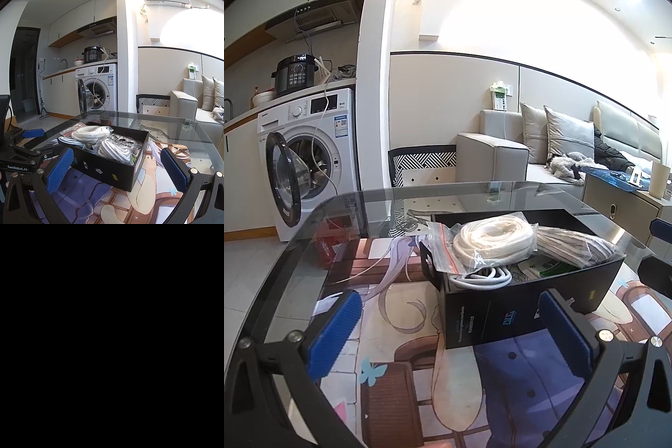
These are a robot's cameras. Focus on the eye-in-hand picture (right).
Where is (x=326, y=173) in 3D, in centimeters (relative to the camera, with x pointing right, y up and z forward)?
(-64.7, 27.3, 96.9)

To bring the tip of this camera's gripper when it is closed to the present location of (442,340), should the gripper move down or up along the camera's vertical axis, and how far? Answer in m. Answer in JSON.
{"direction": "down", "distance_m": 0.067}

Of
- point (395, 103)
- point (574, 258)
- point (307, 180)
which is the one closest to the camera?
point (574, 258)

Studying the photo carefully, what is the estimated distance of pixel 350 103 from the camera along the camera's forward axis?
2.802 ft

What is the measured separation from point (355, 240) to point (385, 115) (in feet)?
3.630

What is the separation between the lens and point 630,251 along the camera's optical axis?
28.8 centimetres

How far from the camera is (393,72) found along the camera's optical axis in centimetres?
123.6

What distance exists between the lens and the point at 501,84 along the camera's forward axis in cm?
134.3

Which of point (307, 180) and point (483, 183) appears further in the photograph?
point (307, 180)

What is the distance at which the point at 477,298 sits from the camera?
134mm

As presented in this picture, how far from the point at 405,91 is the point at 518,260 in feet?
5.225

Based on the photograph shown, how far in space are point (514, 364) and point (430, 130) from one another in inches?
63.22

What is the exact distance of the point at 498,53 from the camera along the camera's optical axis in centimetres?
128.9

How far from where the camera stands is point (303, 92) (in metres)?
0.770

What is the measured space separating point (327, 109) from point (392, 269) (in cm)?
99.1

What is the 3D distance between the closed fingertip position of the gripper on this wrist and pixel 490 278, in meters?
0.027

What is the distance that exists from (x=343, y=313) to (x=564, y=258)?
17.3cm

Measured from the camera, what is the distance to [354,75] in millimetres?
861

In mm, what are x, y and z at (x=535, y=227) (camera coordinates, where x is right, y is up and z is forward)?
(83, -3, 190)

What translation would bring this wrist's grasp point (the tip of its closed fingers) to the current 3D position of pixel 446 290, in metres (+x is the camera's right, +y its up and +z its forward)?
(-0.002, -0.004, 0.001)

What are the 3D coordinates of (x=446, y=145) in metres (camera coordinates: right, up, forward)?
(-0.016, 0.606, 1.558)

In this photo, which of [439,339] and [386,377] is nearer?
[386,377]

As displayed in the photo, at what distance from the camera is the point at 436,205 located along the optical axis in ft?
1.608

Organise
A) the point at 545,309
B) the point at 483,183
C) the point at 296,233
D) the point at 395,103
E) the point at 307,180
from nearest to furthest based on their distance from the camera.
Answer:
1. the point at 545,309
2. the point at 296,233
3. the point at 483,183
4. the point at 307,180
5. the point at 395,103

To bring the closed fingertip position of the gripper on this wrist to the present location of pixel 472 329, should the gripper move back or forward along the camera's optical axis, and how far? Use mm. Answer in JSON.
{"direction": "forward", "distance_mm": 21}

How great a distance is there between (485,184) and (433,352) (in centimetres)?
51.5

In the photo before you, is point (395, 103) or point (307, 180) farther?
point (395, 103)
